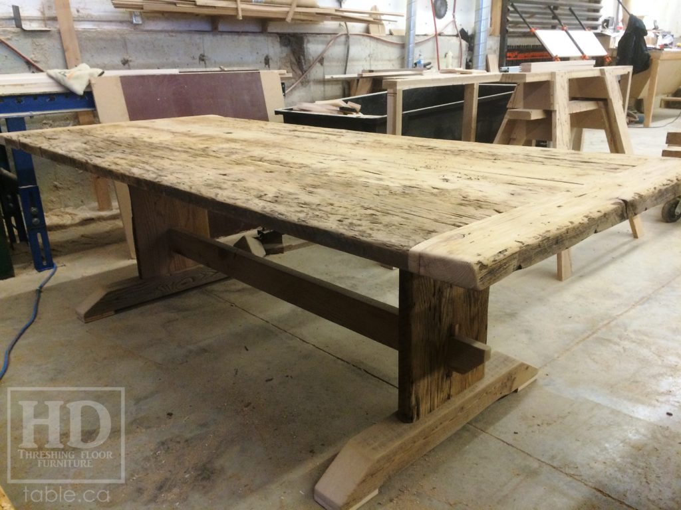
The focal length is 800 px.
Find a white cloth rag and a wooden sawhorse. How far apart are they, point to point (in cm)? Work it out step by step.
White cloth rag: at (75, 77), depth ≈ 374.2 cm
Wooden sawhorse: at (570, 117), depth ≈ 401.8 cm
Gap across the image ≈ 240.1 cm
Depth gap = 401.8 - 374.2 = 27.6 cm
Distance = sqrt(gap across the image^2 + depth gap^2) = sqrt(240.1^2 + 27.6^2) = 241.7 cm
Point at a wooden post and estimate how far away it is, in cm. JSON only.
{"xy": [434, 341], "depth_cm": 247.7}
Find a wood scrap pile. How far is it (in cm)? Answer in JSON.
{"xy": [331, 107], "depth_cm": 423.4}
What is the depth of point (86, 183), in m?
4.829
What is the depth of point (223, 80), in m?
4.283
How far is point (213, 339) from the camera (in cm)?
316.1
